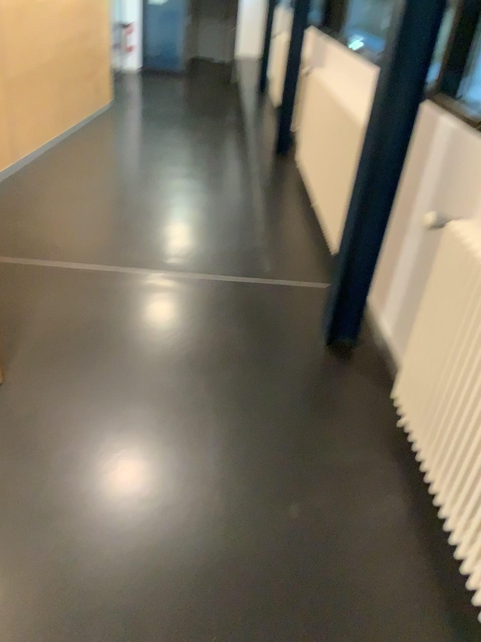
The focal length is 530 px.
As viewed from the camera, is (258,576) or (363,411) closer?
(258,576)

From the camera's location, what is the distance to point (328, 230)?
10.2 feet

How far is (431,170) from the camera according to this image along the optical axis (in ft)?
6.71

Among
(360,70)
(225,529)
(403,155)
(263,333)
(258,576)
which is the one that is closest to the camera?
(258,576)

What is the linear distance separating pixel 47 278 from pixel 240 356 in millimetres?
1185

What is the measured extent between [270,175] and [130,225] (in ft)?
5.47

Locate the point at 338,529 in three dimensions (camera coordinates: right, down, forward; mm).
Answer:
(314, 683, 1692)

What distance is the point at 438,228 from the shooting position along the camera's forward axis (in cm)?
187

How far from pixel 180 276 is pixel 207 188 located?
179 centimetres

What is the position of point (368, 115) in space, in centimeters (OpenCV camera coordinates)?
(50, -76, 205)

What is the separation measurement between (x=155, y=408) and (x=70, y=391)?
350 millimetres

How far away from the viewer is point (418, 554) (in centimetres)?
164

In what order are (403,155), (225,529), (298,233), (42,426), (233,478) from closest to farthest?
(225,529), (233,478), (42,426), (403,155), (298,233)

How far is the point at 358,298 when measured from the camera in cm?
250

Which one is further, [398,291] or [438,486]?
[398,291]

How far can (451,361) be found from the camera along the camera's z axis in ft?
5.14

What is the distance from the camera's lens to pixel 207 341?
2512 millimetres

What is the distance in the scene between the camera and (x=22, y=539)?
5.12 feet

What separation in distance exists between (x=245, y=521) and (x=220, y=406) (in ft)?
1.78

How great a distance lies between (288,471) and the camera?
1875 mm

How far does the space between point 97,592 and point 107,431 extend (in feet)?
1.99

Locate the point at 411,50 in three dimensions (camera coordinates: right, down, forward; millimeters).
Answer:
(628, -966, 1951)

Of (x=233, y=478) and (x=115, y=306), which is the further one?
(x=115, y=306)
